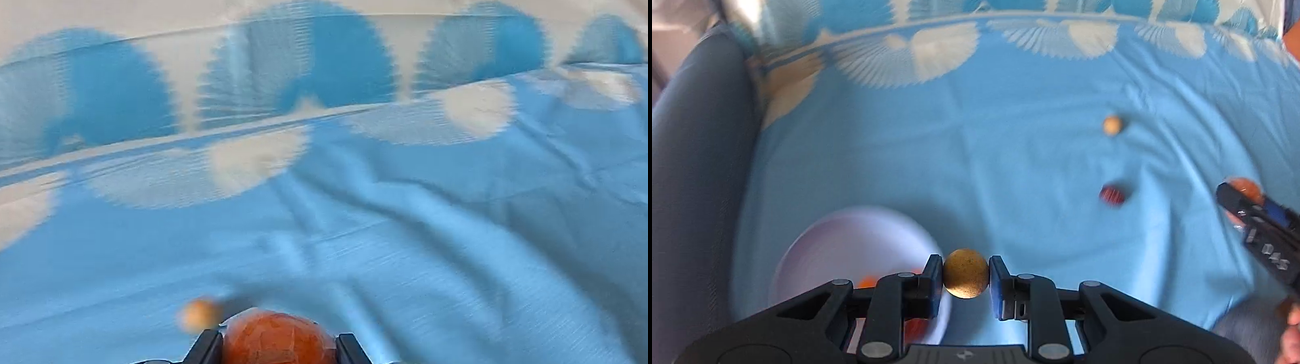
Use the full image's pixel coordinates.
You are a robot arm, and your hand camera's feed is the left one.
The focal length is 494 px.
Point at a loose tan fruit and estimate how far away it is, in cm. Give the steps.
Pixel: (199, 314)
Edge pixels: (180, 316), (222, 316)
Size in pixels = 222 − 180 = 42 px
True size ≈ 3.0 cm
Depth = focal length × true size / size in pixels = 494 × 3.0 / 42 = 35.3 cm
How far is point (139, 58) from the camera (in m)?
0.552
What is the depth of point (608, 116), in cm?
56.2
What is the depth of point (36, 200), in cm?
52.5
